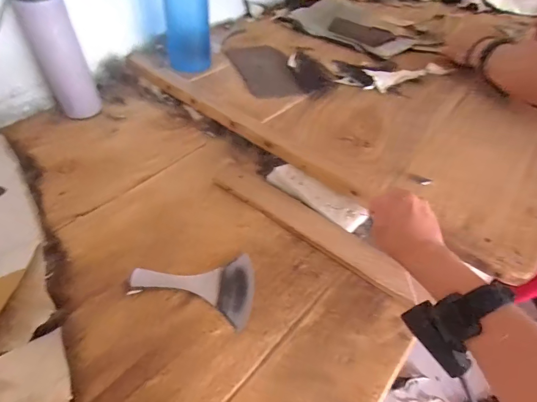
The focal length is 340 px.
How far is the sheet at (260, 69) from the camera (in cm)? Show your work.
Edge pixels: (225, 51), (304, 93)
Real span: about 18.2 cm
Span in the image = sqrt((304 - 225)^2 + (93 - 51)^2) = 89 px
Distance from the camera = focal length * real span / span in the image = 340 * 18.2 / 89 = 69.5 cm
